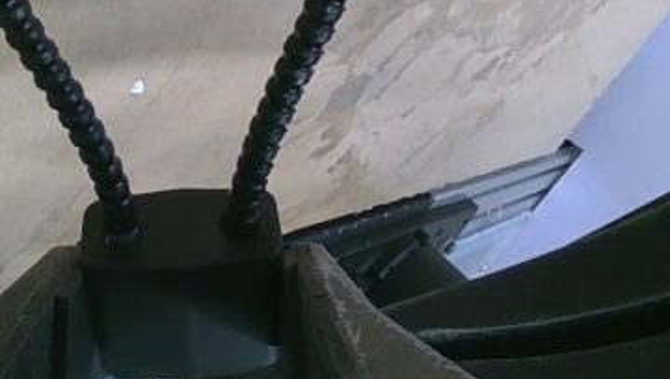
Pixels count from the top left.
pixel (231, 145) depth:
29 cm
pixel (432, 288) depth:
48 cm
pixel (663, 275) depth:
18 cm
